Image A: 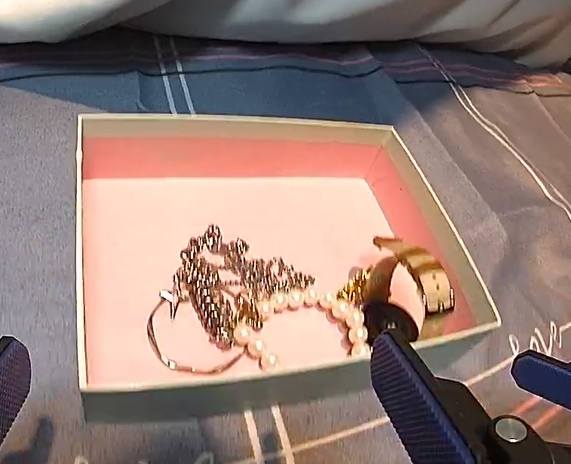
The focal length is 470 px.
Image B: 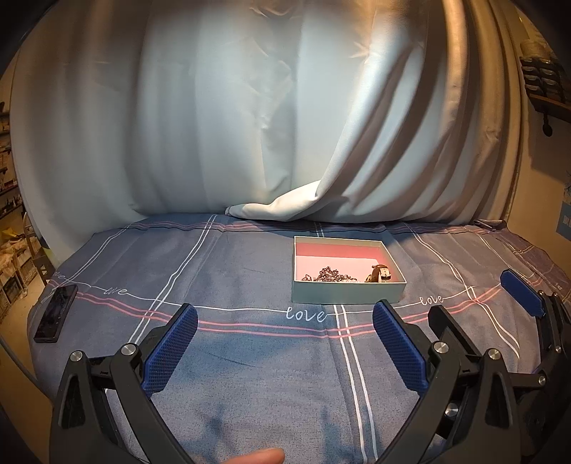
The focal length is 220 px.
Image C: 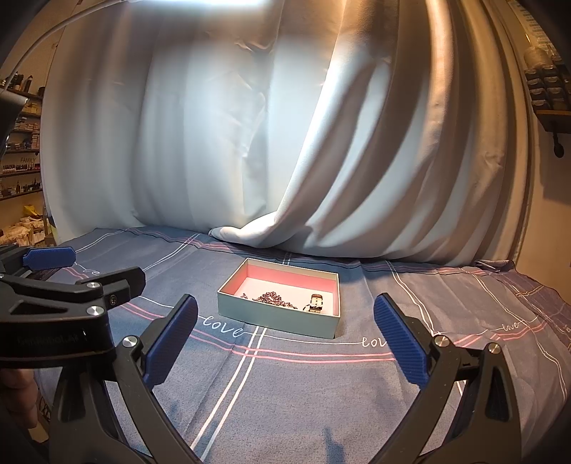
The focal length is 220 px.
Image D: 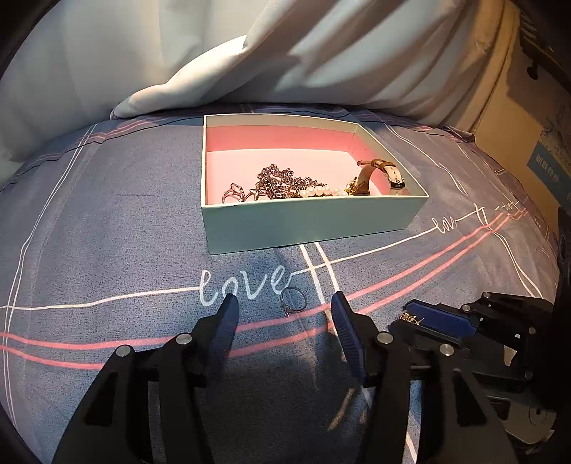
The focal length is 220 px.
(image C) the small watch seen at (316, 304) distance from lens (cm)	33.2
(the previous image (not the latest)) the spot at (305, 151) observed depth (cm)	41.3
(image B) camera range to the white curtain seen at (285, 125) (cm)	48.8
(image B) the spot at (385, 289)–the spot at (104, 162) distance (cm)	75.7
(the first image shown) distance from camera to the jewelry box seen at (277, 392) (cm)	19.0
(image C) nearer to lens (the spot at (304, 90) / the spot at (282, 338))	spot at (282, 338)
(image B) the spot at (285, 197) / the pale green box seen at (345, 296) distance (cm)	29.8
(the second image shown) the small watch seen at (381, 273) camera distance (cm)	35.4
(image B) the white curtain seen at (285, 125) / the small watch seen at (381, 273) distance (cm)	40.3
